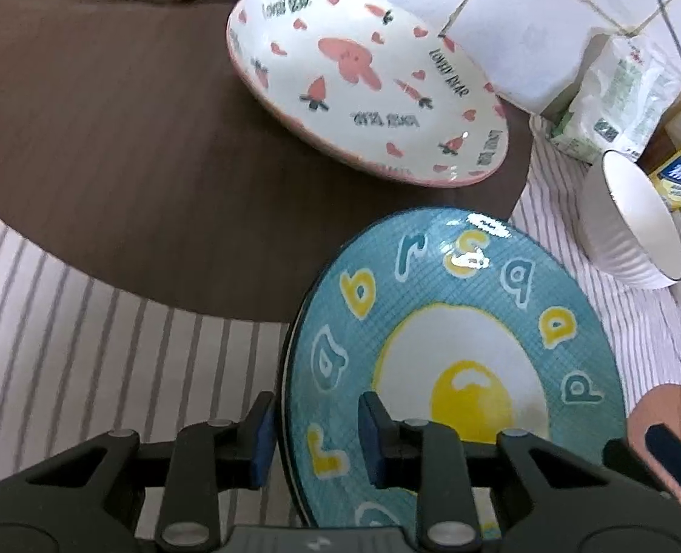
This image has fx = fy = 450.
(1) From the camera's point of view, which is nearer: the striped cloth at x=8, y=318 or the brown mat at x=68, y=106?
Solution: the striped cloth
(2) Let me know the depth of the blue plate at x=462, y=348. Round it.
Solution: 19 cm
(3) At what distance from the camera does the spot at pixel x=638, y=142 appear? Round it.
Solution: 37 cm
